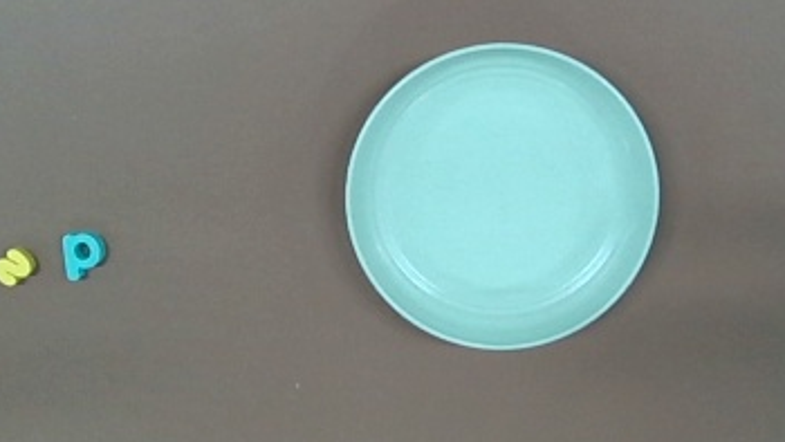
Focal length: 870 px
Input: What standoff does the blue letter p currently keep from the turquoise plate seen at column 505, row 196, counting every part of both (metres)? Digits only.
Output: 0.164
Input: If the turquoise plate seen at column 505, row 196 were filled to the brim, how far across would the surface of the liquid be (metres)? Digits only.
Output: 0.188
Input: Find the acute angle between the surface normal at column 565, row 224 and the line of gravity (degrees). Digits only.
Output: 1
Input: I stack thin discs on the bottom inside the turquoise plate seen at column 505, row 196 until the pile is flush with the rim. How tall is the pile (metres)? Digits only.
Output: 0.017
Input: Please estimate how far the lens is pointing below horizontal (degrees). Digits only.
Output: 76
